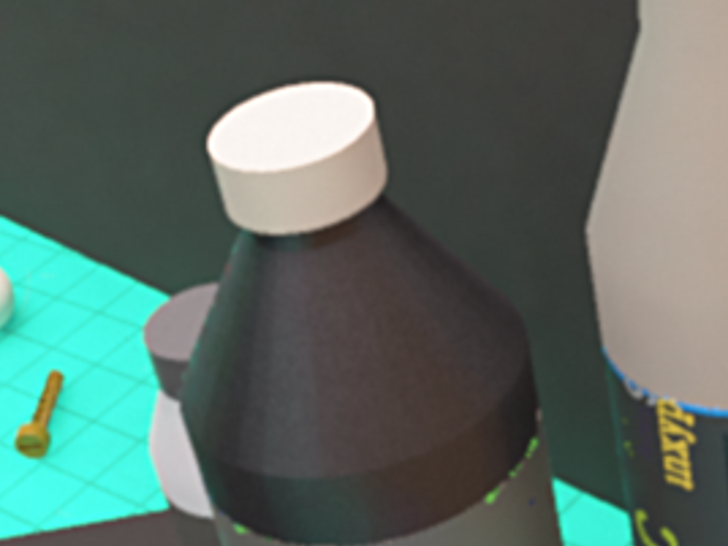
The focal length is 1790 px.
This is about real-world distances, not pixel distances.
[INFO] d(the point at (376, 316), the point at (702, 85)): 7 cm
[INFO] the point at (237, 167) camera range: 32 cm
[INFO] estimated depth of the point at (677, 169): 31 cm
